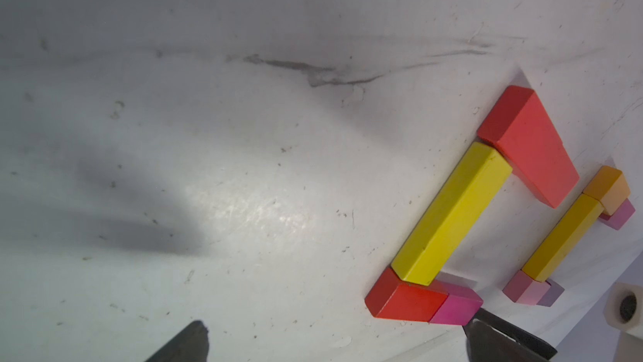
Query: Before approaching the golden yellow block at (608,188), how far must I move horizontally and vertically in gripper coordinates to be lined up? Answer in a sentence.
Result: The in-plane displacement from the gripper axis to the golden yellow block at (608,188) amounts to 246 millimeters right and 20 millimeters down.
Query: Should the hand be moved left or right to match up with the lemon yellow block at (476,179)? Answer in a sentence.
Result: To grasp the lemon yellow block at (476,179), the jaws have to slide right.
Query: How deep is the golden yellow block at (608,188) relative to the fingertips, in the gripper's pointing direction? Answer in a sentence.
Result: The along-axis distance from the fingertips to the golden yellow block at (608,188) works out to 151 millimeters.
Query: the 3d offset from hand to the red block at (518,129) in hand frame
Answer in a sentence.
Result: Seen from the gripper's frame, the fingertips reach the red block at (518,129) by moving 97 millimeters right, 51 millimeters up and 78 millimeters forward.
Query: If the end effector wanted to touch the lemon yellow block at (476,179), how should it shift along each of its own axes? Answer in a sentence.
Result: The TCP reaches the lemon yellow block at (476,179) after a tool-frame translation of 77 millimeters right, 26 millimeters up and 71 millimeters forward.
